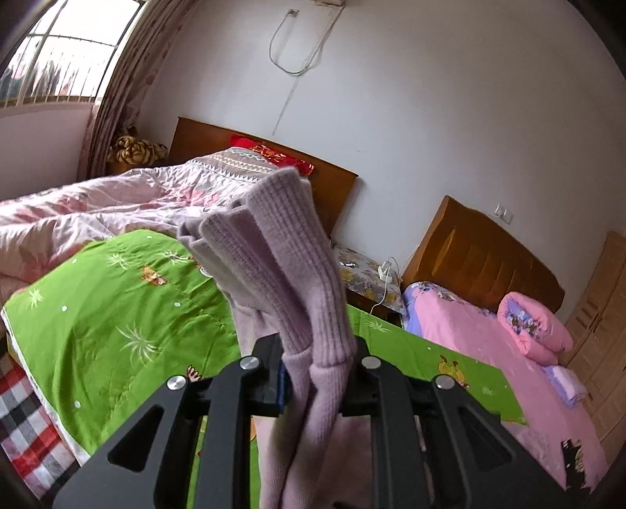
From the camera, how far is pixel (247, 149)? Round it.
4 ft
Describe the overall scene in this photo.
This is a tilted view of a bedroom with pale walls, two beds with wooden headboards, a curtained window on the left and a wooden wardrobe on the right. A green patterned cover lies across the middle, and pink bedding is on the right-hand bed. In the foreground, a black gripper holds a lilac ribbed knit garment.
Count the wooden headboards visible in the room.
There are two wooden headboards.
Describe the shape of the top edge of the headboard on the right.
Its top edge is curved, like an arch.
